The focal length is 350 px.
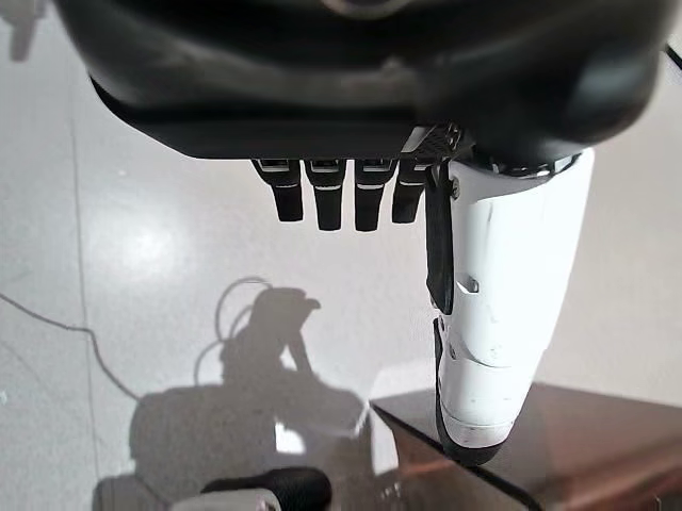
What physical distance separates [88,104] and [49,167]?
0.459 ft

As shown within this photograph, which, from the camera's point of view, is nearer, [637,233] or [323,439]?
[323,439]

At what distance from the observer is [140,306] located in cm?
54.4

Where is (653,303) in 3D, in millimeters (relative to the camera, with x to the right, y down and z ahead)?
(685, 123, 774)

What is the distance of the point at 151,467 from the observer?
0.475 metres

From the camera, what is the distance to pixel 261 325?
0.575m

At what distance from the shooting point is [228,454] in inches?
19.67

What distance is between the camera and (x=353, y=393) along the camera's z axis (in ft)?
1.865

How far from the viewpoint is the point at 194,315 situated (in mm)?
557

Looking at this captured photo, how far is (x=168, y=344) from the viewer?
21.02 inches

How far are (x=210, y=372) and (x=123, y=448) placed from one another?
142 millimetres

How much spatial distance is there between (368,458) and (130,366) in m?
0.385

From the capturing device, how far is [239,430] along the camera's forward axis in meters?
0.513

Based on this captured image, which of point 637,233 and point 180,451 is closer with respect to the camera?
point 180,451

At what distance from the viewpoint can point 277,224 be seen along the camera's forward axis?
25.62 inches

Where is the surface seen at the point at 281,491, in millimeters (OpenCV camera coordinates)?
(-97, 348, 497)

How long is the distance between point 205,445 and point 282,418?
0.369 ft

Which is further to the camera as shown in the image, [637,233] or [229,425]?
[637,233]

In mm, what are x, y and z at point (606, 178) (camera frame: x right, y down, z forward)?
(643, -177, 863)

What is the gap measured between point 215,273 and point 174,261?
6.9 cm

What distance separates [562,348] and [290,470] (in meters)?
0.552
